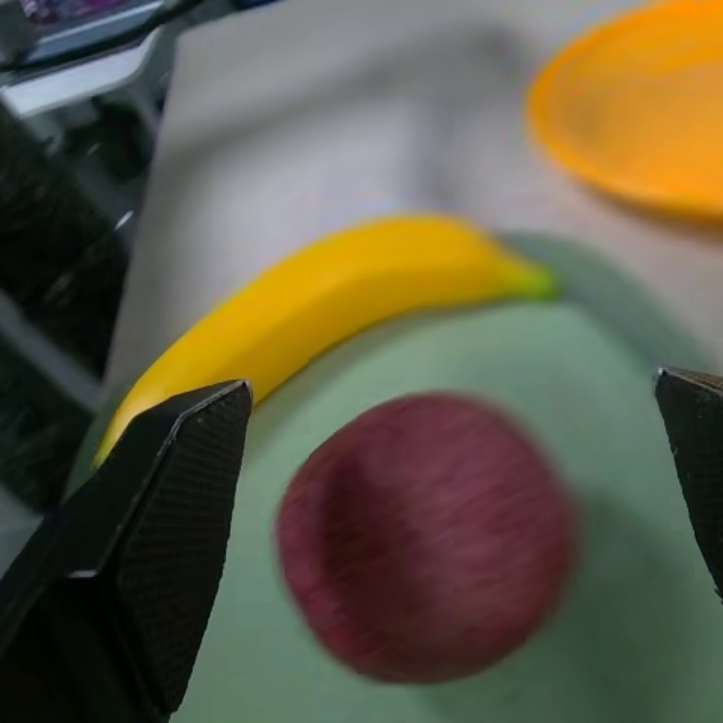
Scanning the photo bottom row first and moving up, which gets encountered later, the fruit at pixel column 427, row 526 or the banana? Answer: the banana
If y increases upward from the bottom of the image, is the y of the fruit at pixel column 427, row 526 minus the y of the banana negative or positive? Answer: negative
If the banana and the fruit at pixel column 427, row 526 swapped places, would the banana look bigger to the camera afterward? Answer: yes
